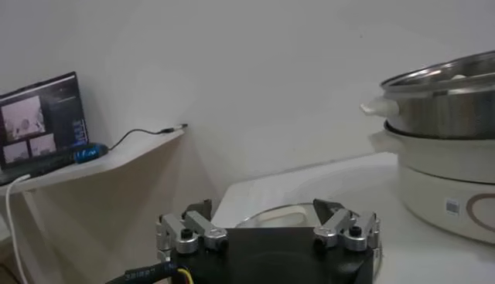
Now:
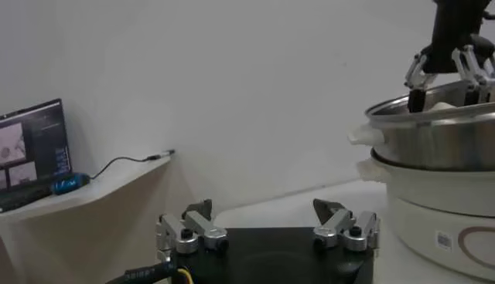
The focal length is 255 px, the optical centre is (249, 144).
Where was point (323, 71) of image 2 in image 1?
[337, 44]
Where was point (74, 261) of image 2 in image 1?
[94, 228]
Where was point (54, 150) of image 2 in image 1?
[71, 122]
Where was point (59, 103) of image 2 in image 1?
[74, 76]
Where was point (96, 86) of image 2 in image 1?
[109, 59]
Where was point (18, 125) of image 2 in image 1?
[36, 98]
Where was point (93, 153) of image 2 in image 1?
[108, 126]
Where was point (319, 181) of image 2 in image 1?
[328, 156]
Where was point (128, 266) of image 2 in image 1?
[144, 234]
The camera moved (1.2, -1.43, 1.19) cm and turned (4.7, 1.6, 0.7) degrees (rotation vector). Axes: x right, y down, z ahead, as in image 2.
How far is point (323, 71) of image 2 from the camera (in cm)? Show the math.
Same point in image 1: (337, 44)
Lens distortion: small
Corrected for the turn = (337, 44) rotated by (-4.7, -1.6, -0.7) degrees = (326, 67)
Shift in y = 67 - 71 = -4 px, too small to triangulate
Depth by eye ~ 68.9 cm
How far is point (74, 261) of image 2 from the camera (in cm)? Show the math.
Same point in image 1: (94, 228)
Lens distortion: small
Corrected for the turn = (94, 228) rotated by (-4.7, -1.6, -0.7) degrees = (80, 256)
Shift in x = 80 - 74 = 6 px, too small to triangulate
Depth by eye ~ 86.2 cm
